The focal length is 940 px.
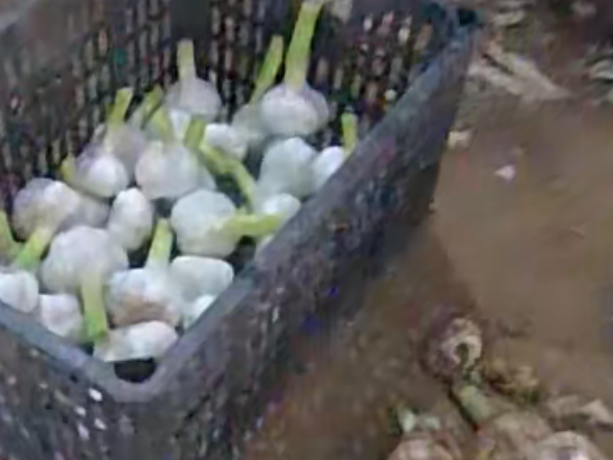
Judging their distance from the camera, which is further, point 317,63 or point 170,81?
point 170,81

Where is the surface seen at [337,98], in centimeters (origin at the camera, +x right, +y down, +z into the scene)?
(2.5, -11.8, 87.7)

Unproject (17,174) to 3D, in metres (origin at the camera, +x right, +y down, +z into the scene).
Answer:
(-0.252, -0.049, 0.801)

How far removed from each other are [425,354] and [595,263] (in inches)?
15.10

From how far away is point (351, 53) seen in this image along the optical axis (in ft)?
2.829

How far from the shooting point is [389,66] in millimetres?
855

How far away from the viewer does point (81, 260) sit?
0.765 m

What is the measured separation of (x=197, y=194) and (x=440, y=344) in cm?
23.6

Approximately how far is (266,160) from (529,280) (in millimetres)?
441

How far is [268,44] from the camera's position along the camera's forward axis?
2.949ft

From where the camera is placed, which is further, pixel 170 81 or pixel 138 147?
pixel 170 81

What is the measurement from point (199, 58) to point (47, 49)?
0.564 feet

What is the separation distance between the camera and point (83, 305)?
2.447 feet

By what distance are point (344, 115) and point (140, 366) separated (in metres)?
0.392

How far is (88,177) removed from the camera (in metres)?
0.814

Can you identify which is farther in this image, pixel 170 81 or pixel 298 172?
pixel 170 81

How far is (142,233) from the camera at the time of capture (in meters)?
0.812

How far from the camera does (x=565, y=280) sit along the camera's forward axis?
1131 millimetres

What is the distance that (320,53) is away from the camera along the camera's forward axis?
34.18 inches

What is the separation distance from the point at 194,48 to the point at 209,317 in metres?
0.449

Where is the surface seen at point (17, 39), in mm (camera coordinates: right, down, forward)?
(-234, -154, 753)
